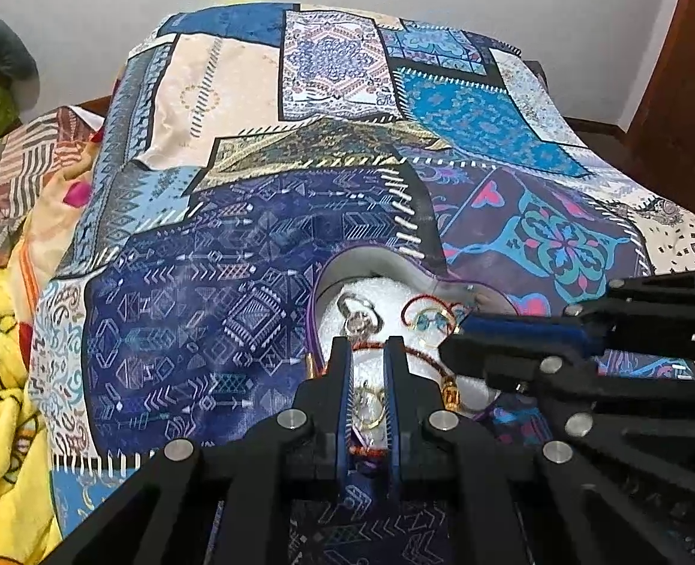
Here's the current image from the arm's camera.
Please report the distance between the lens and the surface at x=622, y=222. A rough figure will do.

25cm

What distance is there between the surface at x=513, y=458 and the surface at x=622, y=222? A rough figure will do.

29cm

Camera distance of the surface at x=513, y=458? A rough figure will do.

7cm

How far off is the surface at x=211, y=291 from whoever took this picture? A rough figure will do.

18cm

